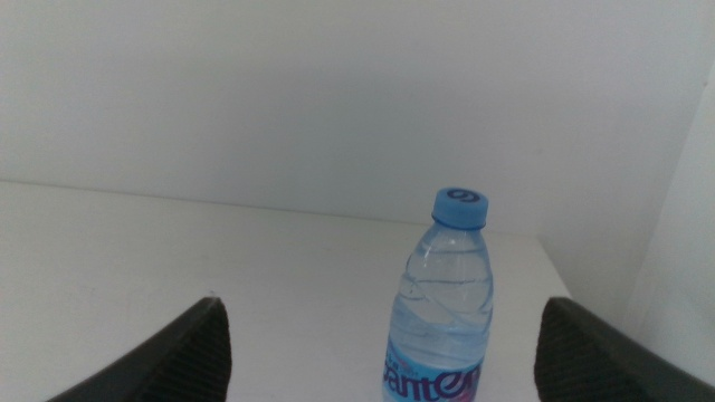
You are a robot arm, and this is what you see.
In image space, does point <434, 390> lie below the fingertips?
yes

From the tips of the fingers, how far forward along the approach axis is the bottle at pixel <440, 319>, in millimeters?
164

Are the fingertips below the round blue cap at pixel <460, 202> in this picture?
yes

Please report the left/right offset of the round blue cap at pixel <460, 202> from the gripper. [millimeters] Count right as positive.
52

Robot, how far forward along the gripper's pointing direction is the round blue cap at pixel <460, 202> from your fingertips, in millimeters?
172

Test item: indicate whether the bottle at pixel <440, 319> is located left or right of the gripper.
right

